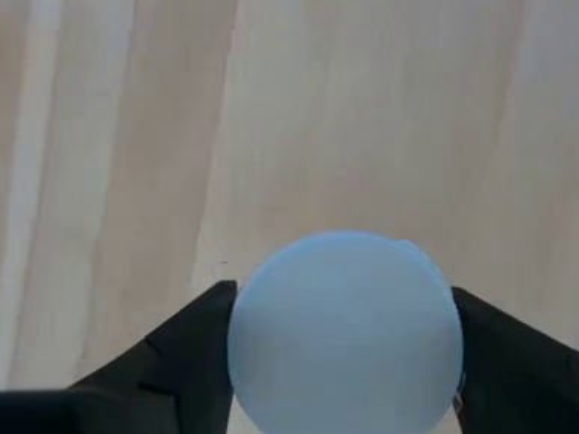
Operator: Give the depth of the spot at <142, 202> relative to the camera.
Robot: About 24.3 cm.
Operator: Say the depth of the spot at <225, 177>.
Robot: I'd estimate 24.3 cm.
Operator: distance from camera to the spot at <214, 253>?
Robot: Depth: 24.7 cm.
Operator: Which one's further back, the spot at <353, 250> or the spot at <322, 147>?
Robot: The spot at <322, 147>.
